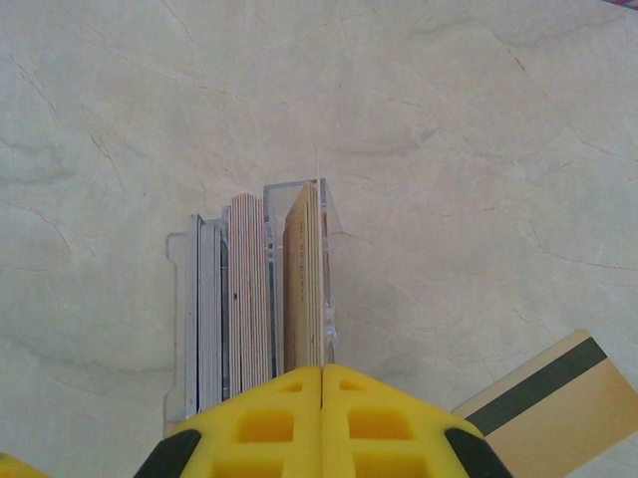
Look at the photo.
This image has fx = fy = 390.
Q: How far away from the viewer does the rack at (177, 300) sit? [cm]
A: Approximately 24.4 centimeters.
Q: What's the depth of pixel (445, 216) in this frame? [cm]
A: 23.0 centimeters.
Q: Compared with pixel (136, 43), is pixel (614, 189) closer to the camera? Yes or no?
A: yes
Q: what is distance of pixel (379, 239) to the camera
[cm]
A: That's 23.3 centimeters.
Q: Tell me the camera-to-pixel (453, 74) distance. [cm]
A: Its depth is about 24.3 centimeters.
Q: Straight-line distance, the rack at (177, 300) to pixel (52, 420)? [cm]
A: Approximately 10.9 centimeters.
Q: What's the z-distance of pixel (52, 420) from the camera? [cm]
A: Close to 24.2 centimeters.
